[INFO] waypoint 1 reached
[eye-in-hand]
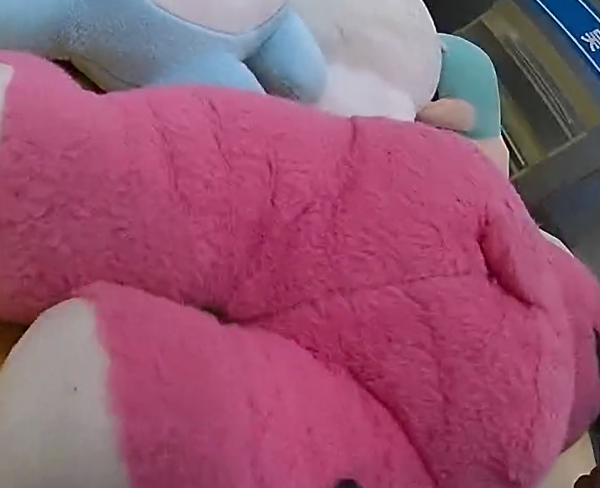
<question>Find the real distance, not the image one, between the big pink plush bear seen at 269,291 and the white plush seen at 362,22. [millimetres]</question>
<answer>201 millimetres</answer>
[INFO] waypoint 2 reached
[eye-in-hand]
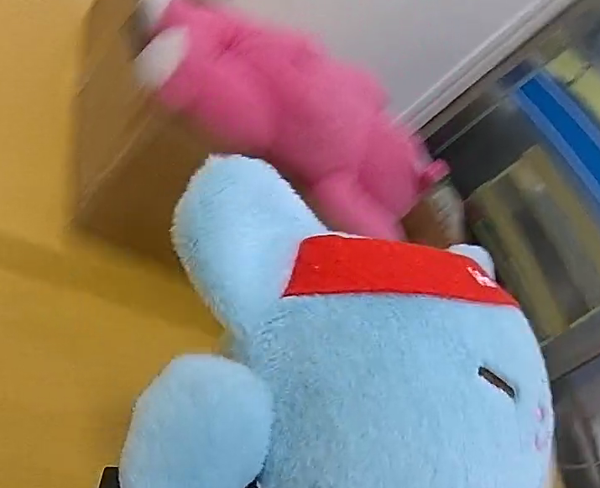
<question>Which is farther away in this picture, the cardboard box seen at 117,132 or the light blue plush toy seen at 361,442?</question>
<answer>the cardboard box</answer>
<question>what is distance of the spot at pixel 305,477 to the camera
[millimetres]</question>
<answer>94 millimetres</answer>
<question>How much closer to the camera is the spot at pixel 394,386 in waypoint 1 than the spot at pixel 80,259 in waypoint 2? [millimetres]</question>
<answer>110 millimetres</answer>
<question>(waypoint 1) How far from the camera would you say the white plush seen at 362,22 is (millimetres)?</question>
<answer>273 millimetres</answer>
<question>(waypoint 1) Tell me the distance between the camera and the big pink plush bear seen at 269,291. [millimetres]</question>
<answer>135 millimetres</answer>
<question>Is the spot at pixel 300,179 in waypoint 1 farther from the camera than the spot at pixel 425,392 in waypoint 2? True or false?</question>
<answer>true</answer>
